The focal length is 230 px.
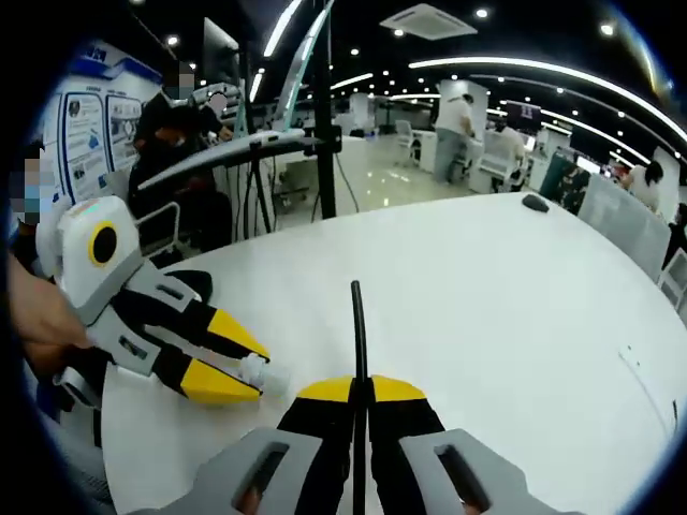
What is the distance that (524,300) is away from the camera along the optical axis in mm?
206

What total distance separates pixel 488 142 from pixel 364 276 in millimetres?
3334

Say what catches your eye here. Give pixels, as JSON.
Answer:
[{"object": "black cable", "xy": [359, 322]}]

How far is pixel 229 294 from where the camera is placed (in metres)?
0.22

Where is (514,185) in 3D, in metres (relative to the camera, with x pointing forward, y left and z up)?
(2.483, -2.329, 1.169)

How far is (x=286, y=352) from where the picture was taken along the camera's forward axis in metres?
0.17

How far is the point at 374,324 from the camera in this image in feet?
0.63

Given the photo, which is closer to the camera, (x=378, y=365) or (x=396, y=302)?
(x=378, y=365)

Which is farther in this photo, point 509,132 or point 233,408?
point 509,132

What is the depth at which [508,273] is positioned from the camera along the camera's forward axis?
0.817 ft

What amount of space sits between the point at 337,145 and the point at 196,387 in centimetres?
47.1

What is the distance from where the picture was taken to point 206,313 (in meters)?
0.13

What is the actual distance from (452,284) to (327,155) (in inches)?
14.33

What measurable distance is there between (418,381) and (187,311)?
0.554ft

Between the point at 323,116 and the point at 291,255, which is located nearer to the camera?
the point at 291,255

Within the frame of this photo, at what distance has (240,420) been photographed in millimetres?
116

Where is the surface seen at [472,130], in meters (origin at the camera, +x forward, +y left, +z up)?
(2.596, -1.811, 2.043)

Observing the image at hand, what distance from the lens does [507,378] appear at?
0.450 feet
